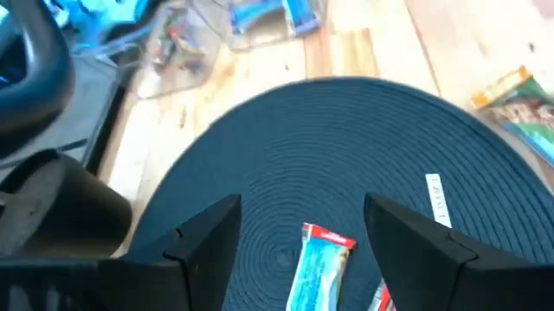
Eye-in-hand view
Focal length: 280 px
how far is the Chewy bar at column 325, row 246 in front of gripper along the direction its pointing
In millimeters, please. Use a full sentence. Along the gripper's pointing direction, the Chewy bar at column 325, row 246 lies ahead of the fingertips by 81 millimeters.
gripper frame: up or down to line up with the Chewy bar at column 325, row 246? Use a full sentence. In the tool frame, the vertical direction toward the Chewy bar at column 325, row 246 is down.
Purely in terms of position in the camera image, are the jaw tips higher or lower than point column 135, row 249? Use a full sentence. In the camera image, the jaw tips appear higher than point column 135, row 249.
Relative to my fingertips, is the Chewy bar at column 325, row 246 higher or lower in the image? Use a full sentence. The Chewy bar at column 325, row 246 is lower in the image.
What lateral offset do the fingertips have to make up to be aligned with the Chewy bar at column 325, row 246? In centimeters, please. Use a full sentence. Laterally, the Chewy bar at column 325, row 246 lies away from the gripper tips by 2.5 centimeters right.
